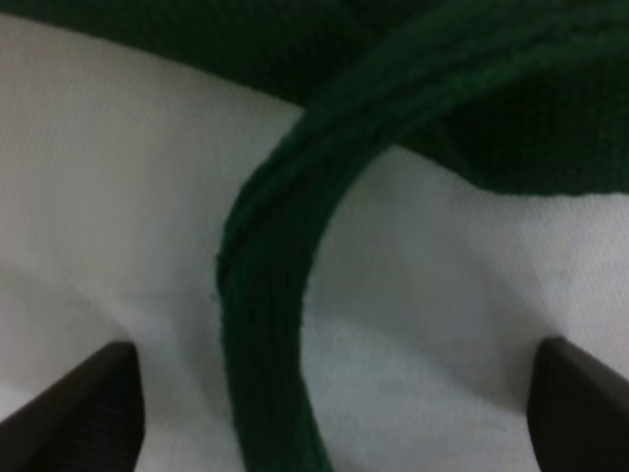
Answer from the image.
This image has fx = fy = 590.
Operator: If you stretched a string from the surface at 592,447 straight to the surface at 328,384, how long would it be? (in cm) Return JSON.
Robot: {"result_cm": 4.9}
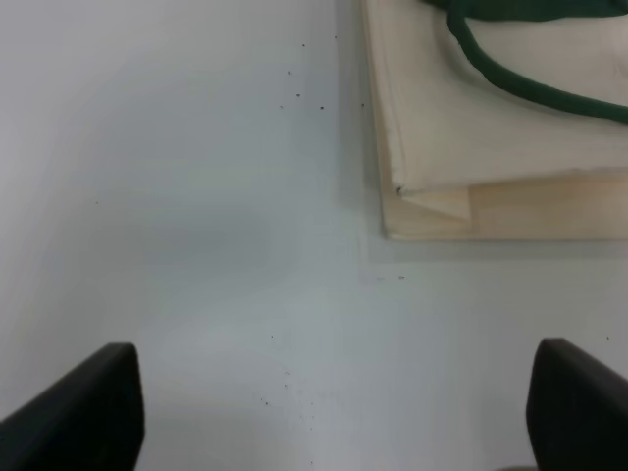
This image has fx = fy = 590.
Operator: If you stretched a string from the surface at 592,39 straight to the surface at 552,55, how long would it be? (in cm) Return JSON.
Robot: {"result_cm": 4.3}
